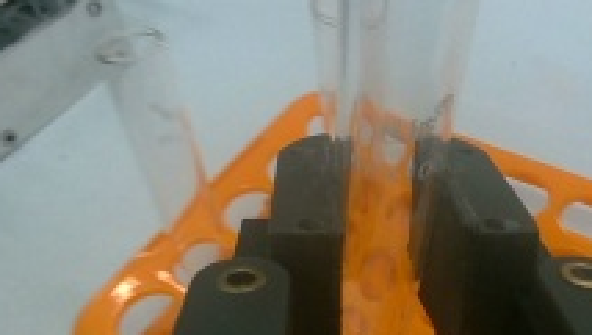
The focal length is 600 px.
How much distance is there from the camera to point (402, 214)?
8.5 centimetres

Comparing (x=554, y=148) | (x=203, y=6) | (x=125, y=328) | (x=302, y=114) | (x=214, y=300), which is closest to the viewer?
(x=214, y=300)

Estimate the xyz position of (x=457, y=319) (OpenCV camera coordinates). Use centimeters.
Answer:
(2.2, 2.0, 7.9)

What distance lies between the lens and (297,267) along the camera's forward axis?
7.8 cm

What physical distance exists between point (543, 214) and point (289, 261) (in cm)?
11.5

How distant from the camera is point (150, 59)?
5.23 inches

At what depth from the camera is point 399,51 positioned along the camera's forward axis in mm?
71

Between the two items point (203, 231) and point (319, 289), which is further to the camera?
point (203, 231)

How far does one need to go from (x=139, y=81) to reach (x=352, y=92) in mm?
72

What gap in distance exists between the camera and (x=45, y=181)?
28.0 cm

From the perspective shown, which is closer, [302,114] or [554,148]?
[302,114]

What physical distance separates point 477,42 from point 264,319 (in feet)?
0.914

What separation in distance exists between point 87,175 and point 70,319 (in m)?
0.077

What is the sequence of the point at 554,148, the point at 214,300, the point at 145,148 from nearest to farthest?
1. the point at 214,300
2. the point at 145,148
3. the point at 554,148

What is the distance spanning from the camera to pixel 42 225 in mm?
260

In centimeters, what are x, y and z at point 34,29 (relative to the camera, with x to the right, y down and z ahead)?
(-12.1, -6.4, 29.0)

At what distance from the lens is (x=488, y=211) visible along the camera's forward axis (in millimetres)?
78

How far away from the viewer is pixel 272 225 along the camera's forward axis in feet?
0.261

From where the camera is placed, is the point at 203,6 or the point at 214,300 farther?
the point at 203,6

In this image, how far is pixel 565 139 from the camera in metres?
0.255

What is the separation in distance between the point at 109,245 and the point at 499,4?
0.244 m

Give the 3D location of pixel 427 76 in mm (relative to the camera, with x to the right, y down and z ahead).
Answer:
(16, -11, 73)

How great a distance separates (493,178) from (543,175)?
0.104 m
